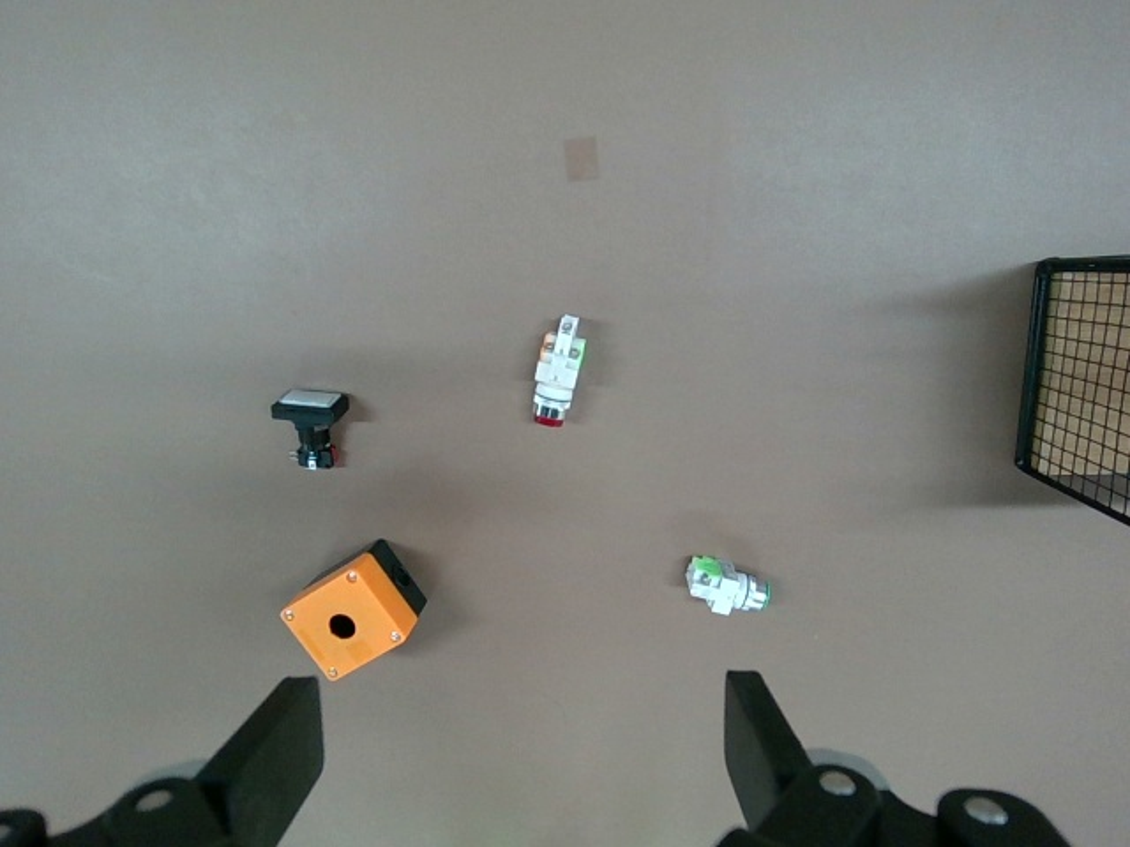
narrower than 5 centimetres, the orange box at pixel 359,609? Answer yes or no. No.
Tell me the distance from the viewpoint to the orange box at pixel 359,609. 53 centimetres.
